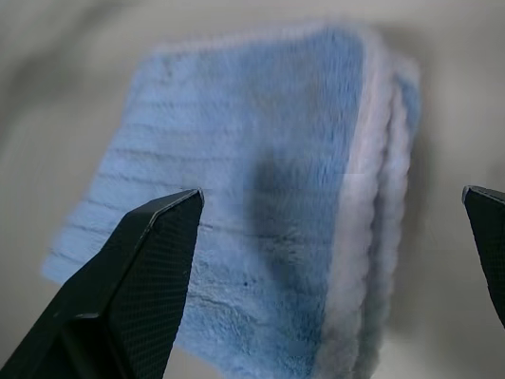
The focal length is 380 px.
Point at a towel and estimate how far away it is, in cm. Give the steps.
Location: (267, 213)
Endpoints: (194, 353), (353, 23)
Size in pixels = √((353 − 194)² + (353 − 23)²) = 366 px
Real size ≈ 11.8 cm
Depth = focal length × real size / size in pixels = 380 × 11.8 / 366 = 12.3 cm
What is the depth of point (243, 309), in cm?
10.9
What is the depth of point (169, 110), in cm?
16.3
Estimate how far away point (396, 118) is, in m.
0.116
